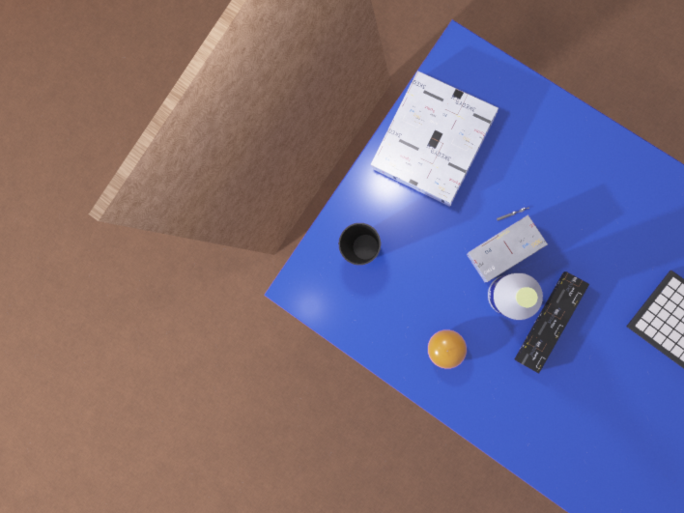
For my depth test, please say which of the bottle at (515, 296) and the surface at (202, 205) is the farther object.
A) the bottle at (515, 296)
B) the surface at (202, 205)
B
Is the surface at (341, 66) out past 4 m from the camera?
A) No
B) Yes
A
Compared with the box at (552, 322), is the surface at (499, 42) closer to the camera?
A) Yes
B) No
B
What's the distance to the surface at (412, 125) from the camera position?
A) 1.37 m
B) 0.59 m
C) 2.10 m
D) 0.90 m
A
